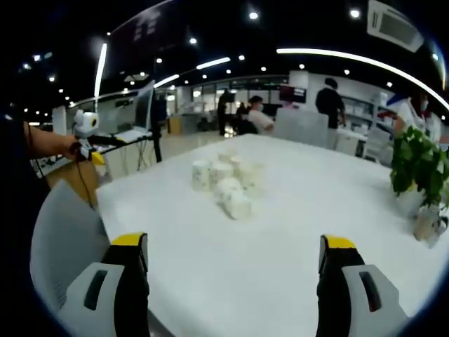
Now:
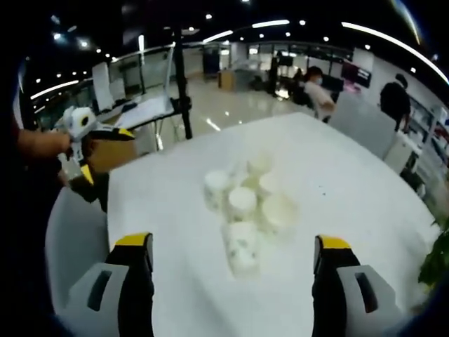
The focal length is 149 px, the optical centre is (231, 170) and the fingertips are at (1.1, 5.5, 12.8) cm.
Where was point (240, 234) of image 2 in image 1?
[229, 183]
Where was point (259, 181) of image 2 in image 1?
[230, 158]
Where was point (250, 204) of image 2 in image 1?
[230, 167]
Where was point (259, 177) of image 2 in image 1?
[230, 157]
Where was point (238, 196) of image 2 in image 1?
[220, 165]
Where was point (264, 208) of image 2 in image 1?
[240, 167]
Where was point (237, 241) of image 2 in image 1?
[229, 188]
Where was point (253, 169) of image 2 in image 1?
[224, 157]
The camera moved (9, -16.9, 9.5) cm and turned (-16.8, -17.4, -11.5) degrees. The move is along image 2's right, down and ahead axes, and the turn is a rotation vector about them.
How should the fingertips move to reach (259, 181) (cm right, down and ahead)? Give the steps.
In image 1: (230, 158)
Lens distortion: small
With the camera's turn undone = (230, 158) rotated by (16.8, 17.4, 11.5) degrees = (286, 115)
Disparity in y = 115 - 181 = -66 px
Pixels from centre = 115 - 170 = -55 px
Depth = (focal length * move down - pixels from centre * move ahead) / disparity = (149 * (-16.9) - (-55) * 9.5) / (-66) = (-2518.1 - (-522.5)) / (-66) = -1995.6 / (-66) = 30.2 cm
Right of the camera = (x - centre x) * depth / focal length = (259 - 231) * 30.2 / 149 = 5.7 cm
Down from the camera = (y - centre y) * depth / focal length = (181 - 170) * 30.2 / 149 = 2.2 cm
From the fingertips = (right, down, depth) - fingertips = (5.7, 2.2, 30.2) - (1.1, 5.5, 12.8) = (4.6, -3.3, 17.4) cm
Is that point where the fingertips would close? no
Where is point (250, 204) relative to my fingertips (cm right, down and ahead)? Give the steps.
In image 1: (230, 167)
Lens distortion: small
With the camera's turn undone = (230, 167) rotated by (16.8, 17.4, 11.5) degrees = (283, 125)
Disparity in y = 125 - 204 = -79 px
Pixels from centre = 125 - 170 = -45 px
Depth = (focal length * move down - pixels from centre * move ahead) / disparity = (149 * (-16.9) - (-45) * 9.5) / (-79) = (-2518.1 - (-427.5)) / (-79) = -2090.6 / (-79) = 26.5 cm
Right of the camera: about 3.6 cm
Down from the camera: about 6.2 cm
From the fingertips = (right, down, depth) - fingertips = (3.6, 6.2, 26.5) - (1.1, 5.5, 12.8) = (2.5, 0.7, 13.7) cm
Is that point where the fingertips would close? no
